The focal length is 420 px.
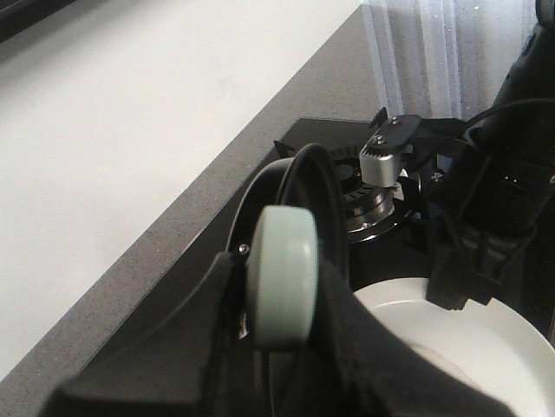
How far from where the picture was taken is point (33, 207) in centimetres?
50.1

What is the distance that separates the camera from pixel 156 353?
0.227ft

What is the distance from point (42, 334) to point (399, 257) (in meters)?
0.446

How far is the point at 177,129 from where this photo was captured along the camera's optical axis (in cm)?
64.9

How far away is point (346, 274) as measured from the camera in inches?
11.54

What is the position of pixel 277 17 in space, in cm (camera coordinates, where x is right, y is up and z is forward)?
(0.0, 31.7, 79.3)

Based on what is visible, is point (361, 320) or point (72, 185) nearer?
point (361, 320)

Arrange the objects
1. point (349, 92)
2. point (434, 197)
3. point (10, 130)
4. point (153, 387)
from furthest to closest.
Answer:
point (349, 92)
point (10, 130)
point (434, 197)
point (153, 387)

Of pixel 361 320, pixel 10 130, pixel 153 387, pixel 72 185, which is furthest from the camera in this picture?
pixel 72 185

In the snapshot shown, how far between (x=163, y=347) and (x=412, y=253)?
41.3 centimetres

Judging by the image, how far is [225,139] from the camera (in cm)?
73.6

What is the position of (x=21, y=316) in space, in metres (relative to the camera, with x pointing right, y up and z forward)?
(-0.307, -0.152, 0.512)

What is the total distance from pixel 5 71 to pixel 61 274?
249 millimetres

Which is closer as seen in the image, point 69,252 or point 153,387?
point 153,387

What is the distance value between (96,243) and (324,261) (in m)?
0.529

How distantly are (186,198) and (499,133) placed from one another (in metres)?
0.510

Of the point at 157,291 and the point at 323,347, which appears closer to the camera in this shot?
the point at 323,347

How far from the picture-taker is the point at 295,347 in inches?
3.97

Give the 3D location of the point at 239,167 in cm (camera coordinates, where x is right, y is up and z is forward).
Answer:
(-6.3, 3.6, 69.8)

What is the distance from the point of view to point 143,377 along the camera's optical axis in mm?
60

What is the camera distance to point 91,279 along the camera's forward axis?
1.901ft

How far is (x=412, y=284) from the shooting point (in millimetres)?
360
